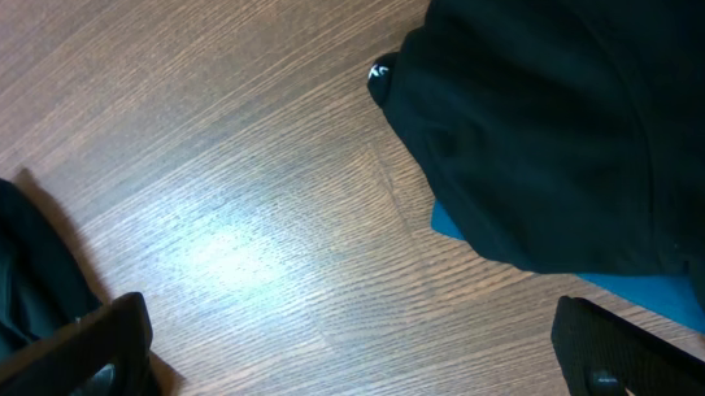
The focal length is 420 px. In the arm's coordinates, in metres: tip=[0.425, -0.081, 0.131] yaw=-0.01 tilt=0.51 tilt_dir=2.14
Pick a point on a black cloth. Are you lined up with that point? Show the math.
Black cloth: at (20, 292)
Where the gripper would land: (436, 225)
Offset right in the picture ~ -0.306 m
Offset up in the picture ~ -0.068 m
Picture right, in the arm's axes = (cos(yaw), sin(yaw)) = (cos(-0.01), sin(-0.01)) = (1.000, -0.010)
Picture up, in the arm's axes = (-sin(yaw), cos(yaw)) = (0.010, 1.000)
Move = offset right * picture right + offset up * picture up = -0.306 * (1.000, -0.010) + (-0.068) * (0.010, 1.000) = (-0.307, -0.065) m
Target = tip + move = (0.425, -0.081) + (-0.307, -0.065) = (0.118, -0.146) m
Length of the move = sqrt((-0.307)**2 + (-0.065)**2) = 0.314 m
Lined up (within 0.02 m)? 0.314 >= 0.02, so no
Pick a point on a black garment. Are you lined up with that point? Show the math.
Black garment: at (577, 96)
Where the gripper would land: (436, 225)
Offset right in the picture ~ 0.064 m
Offset up in the picture ~ 0.064 m
Picture right, in the arm's axes = (cos(yaw), sin(yaw)) = (cos(-0.01), sin(-0.01)) = (1.000, -0.010)
Picture up, in the arm's axes = (-sin(yaw), cos(yaw)) = (0.010, 1.000)
Move = offset right * picture right + offset up * picture up = 0.064 * (1.000, -0.010) + 0.064 * (0.010, 1.000) = (0.065, 0.063) m
Target = tip + move = (0.425, -0.081) + (0.065, 0.063) = (0.490, -0.018) m
Length of the move = sqrt(0.065**2 + 0.063**2) = 0.091 m
Lined up (within 0.02 m)? 0.091 >= 0.02, so no
